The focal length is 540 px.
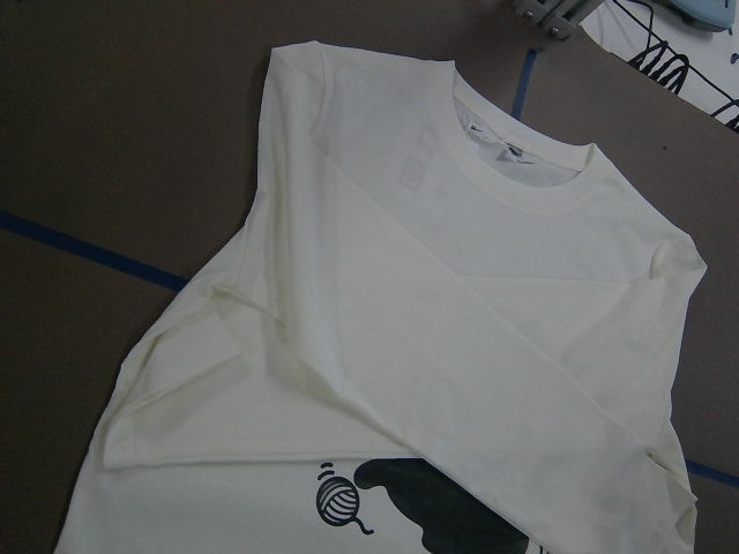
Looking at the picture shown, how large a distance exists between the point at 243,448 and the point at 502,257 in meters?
0.26

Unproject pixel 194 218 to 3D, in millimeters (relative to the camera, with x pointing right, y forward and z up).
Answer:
(-124, 379, 43)

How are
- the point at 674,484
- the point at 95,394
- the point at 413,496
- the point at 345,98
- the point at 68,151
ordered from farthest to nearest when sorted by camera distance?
the point at 674,484, the point at 345,98, the point at 413,496, the point at 68,151, the point at 95,394

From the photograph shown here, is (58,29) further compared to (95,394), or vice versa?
(58,29)

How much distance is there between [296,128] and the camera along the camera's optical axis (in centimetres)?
42.3

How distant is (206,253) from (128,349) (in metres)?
0.08

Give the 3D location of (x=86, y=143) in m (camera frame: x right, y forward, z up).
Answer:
(-0.192, 0.363, 0.092)

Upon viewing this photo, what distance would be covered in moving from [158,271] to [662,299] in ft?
1.51

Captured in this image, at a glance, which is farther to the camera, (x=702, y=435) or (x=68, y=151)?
(x=702, y=435)

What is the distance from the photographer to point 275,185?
0.41 m

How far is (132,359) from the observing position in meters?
0.34

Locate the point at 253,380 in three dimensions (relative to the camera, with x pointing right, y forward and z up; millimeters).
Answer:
(-80, 368, -69)

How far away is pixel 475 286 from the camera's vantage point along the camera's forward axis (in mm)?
451

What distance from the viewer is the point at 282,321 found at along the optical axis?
385 millimetres

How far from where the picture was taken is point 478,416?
424mm

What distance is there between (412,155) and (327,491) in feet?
0.90

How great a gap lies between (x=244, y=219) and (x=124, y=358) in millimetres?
124

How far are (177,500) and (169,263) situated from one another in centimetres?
15.3

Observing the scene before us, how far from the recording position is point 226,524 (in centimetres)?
34.2

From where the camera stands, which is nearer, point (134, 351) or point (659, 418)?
point (134, 351)

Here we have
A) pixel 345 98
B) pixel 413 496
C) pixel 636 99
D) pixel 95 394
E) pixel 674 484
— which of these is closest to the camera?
pixel 95 394

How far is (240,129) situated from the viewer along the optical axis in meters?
0.41

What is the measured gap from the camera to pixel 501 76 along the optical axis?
0.51 m
